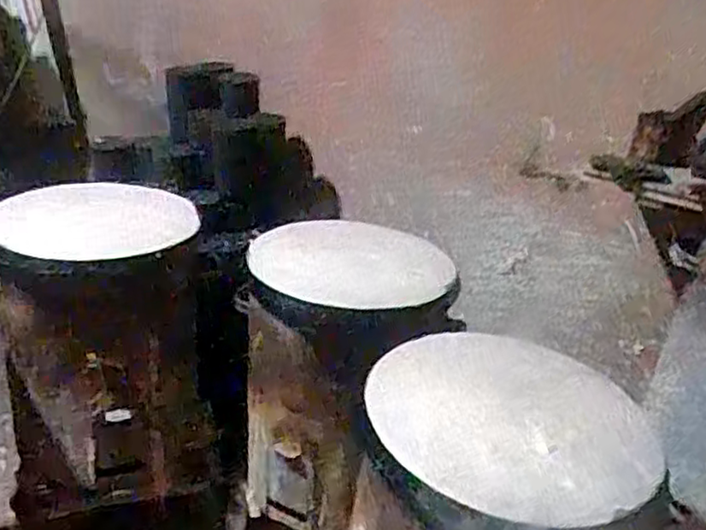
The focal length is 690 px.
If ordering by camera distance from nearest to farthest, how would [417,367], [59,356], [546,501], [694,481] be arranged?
[546,501] < [417,367] < [694,481] < [59,356]

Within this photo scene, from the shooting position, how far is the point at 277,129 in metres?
1.721

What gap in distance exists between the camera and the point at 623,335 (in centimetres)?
155.8

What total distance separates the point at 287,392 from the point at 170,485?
419mm

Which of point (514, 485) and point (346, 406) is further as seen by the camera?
point (346, 406)

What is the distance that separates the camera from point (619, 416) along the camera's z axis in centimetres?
90.7

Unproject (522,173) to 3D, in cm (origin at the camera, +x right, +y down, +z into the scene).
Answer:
(38.7, -20.7, 156.2)

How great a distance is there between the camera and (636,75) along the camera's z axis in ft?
4.537

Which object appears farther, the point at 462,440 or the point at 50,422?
the point at 50,422

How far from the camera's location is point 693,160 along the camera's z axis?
1345 millimetres

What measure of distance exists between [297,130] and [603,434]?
114.3cm

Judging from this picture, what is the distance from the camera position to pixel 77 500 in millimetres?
1392

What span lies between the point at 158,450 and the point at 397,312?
1.866ft

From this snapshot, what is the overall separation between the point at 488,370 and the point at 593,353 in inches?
28.23

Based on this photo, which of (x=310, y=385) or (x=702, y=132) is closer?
(x=310, y=385)

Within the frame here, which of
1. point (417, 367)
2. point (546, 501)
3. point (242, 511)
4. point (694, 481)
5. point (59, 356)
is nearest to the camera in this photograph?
point (546, 501)

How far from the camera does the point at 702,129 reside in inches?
52.50

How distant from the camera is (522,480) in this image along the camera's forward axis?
0.767m

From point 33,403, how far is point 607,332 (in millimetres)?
1217

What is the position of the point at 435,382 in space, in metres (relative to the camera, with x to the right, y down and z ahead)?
(0.109, 0.155, 0.903)

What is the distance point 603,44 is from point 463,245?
1.888ft

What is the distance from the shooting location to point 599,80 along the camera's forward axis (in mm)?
1412

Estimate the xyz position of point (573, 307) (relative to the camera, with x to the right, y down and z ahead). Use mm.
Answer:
(521, 100, 1615)
